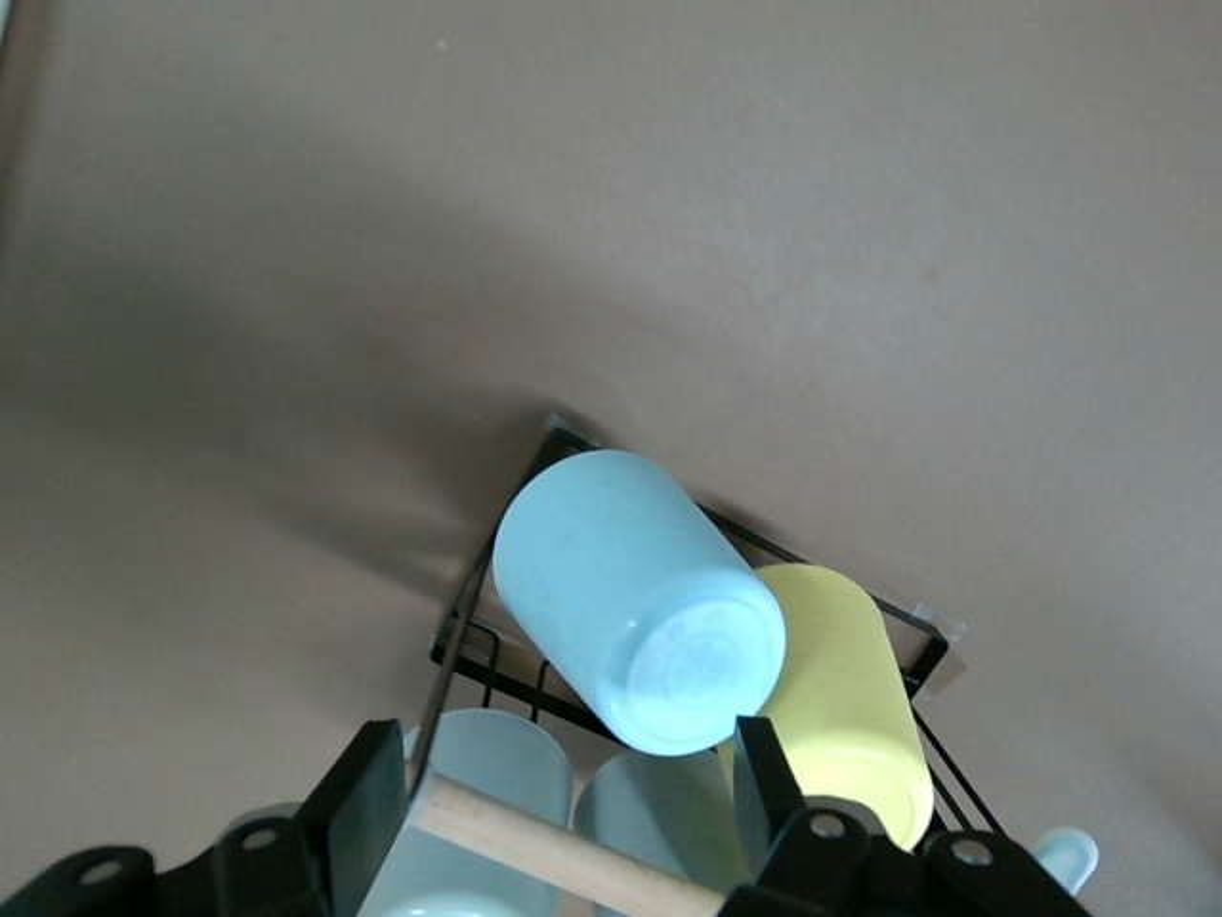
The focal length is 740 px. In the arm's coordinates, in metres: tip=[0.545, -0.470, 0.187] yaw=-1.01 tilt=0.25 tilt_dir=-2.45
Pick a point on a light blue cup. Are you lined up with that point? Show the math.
Light blue cup: pixel (638, 600)
Going straight down, the gripper lands at: (574, 638)
Offset right in the picture ≈ 0.018 m
Offset up in the picture ≈ 0.014 m
Picture right, in the arm's axes = (cos(yaw), sin(yaw)) = (cos(-1.01), sin(-1.01)) = (0.532, -0.847)
Picture up, in the arm's axes = (-sin(yaw), cos(yaw)) = (0.847, 0.532)
Move = offset right · picture right + offset up · picture up = 0.018 · (0.532, -0.847) + 0.014 · (0.847, 0.532) = (0.021, -0.008) m
New position = tip + move = (0.545, -0.470) + (0.021, -0.008) = (0.566, -0.478) m
Length of the move = √(0.021² + (-0.008)²) = 0.022 m
Lined up (within 0.02 m)? 0.022 ≥ 0.02, so no
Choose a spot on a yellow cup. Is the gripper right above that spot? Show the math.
Yellow cup: pixel (837, 707)
Going straight down, the gripper lands at: (574, 638)
Offset right in the picture ≈ 0.077 m
Offset up in the picture ≈ -0.028 m
Picture right, in the arm's axes = (cos(yaw), sin(yaw)) = (cos(-1.01), sin(-1.01)) = (0.532, -0.847)
Picture up, in the arm's axes = (-sin(yaw), cos(yaw)) = (0.847, 0.532)
Move = offset right · picture right + offset up · picture up = 0.077 · (0.532, -0.847) + (-0.028) · (0.847, 0.532) = (0.017, -0.080) m
New position = tip + move = (0.545, -0.470) + (0.017, -0.080) = (0.562, -0.550) m
Length of the move = √(0.017² + (-0.080)²) = 0.082 m
Lined up (within 0.02 m)? 0.082 ≥ 0.02, so no
